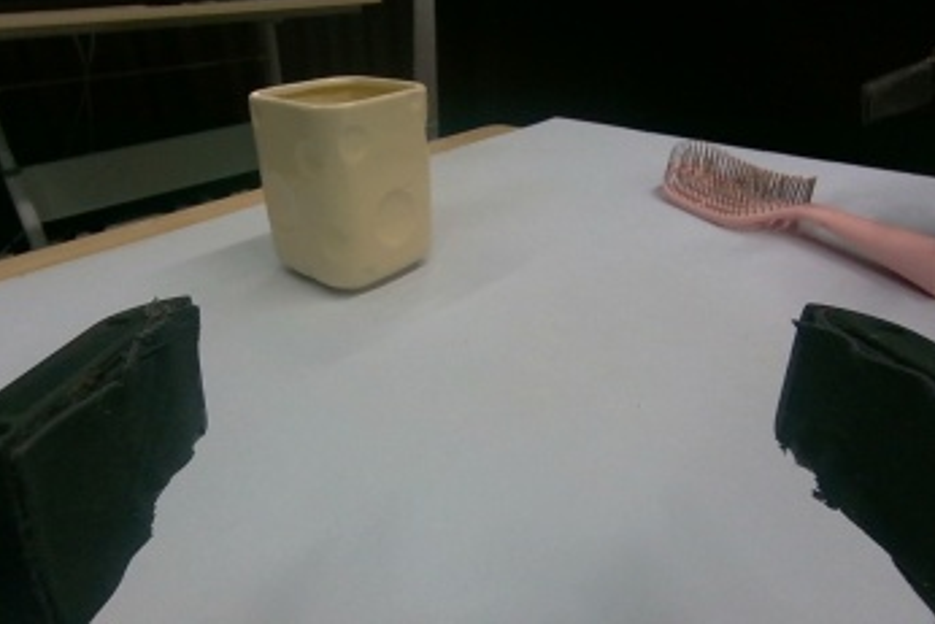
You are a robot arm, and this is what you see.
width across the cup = 10 cm
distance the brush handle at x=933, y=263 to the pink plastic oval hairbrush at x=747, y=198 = 14 cm
